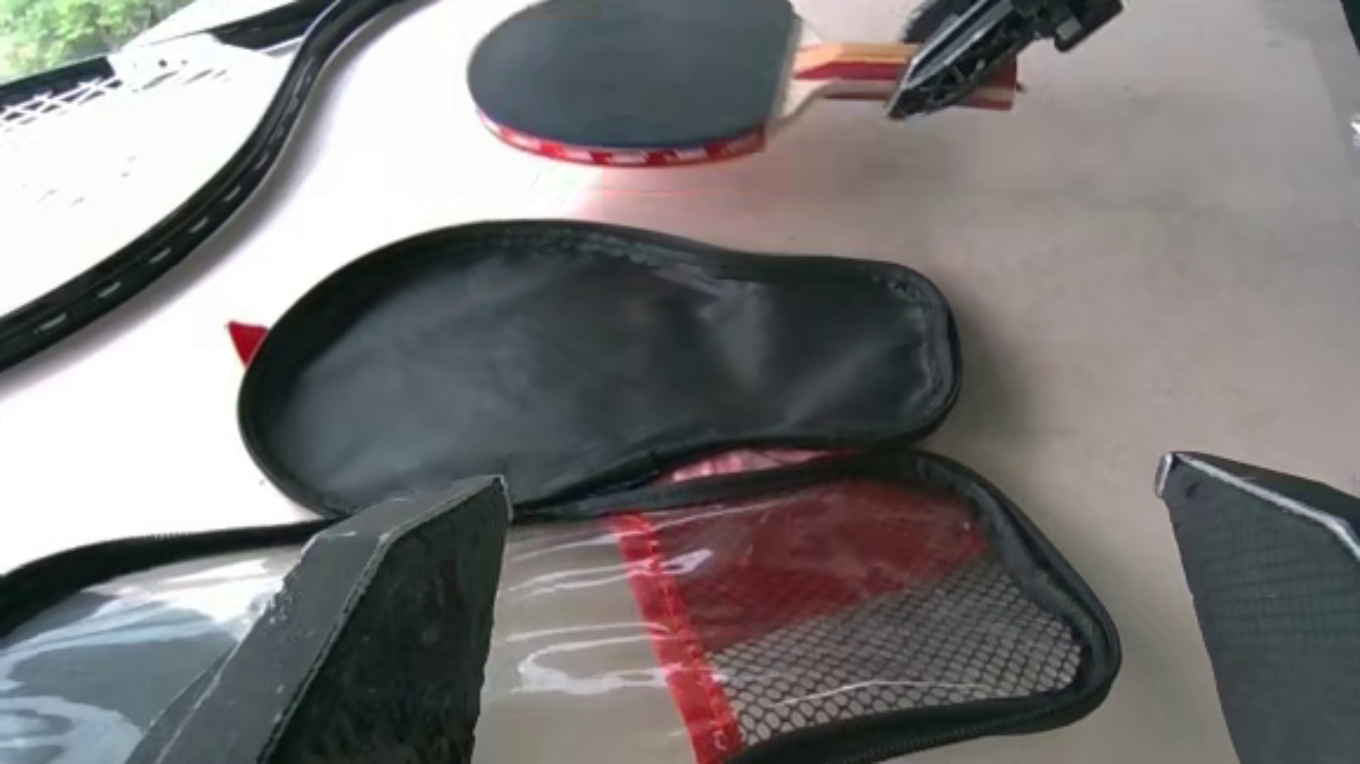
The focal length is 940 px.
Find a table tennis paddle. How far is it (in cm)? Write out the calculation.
Location: (629, 76)
Endpoints: (469, 74), (900, 74)
Apparent size = 900 − 469 = 431 px
True size ≈ 19.2 cm
Depth = focal length × true size ÷ apparent size = 940 × 19.2 ÷ 431 = 41.9 cm
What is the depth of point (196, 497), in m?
0.315
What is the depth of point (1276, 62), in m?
0.472
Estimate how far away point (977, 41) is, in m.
0.371
